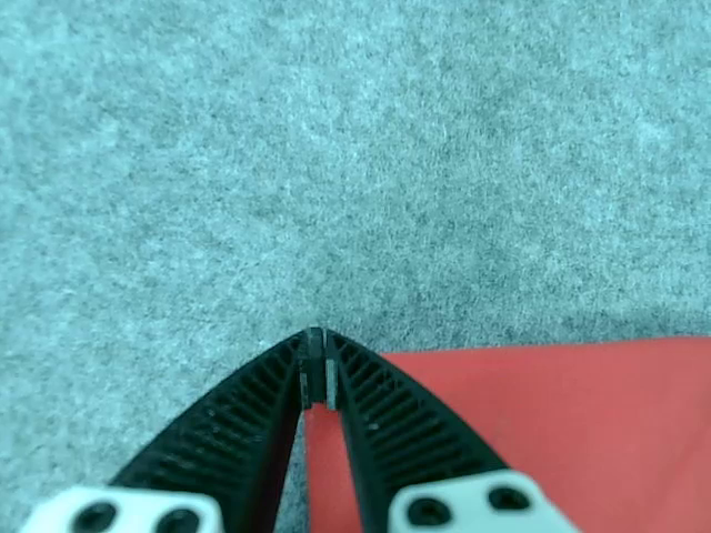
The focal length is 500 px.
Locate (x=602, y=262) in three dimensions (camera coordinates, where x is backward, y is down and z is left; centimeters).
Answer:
(-18.8, 0.1, -9.6)

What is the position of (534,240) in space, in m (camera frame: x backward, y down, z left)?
(-0.180, -0.007, -0.068)

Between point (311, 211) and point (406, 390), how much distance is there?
71 mm

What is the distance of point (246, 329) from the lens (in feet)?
0.488

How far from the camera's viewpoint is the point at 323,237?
0.516ft

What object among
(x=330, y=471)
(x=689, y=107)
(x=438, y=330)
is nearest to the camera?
(x=330, y=471)

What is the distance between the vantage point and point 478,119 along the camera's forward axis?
6.95 inches

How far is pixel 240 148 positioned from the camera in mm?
152

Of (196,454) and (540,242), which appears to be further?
(540,242)

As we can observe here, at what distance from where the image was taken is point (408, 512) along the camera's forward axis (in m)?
0.073

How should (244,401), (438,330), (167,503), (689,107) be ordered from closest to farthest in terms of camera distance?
(167,503) → (244,401) → (438,330) → (689,107)

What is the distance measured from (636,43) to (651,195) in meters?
0.060

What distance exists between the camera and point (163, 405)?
14.2 cm

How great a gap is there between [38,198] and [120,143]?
1.02 inches

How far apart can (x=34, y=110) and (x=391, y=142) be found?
10.4 cm

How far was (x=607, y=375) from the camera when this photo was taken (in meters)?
0.166

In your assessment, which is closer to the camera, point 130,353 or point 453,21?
point 130,353

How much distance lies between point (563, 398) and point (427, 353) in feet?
0.160

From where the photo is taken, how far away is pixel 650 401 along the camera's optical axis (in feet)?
0.549

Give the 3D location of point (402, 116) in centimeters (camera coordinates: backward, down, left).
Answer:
(-16.8, -4.8, -2.0)

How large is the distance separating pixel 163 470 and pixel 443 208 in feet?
0.393

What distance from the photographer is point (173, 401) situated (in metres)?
0.143

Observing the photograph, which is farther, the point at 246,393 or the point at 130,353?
the point at 130,353
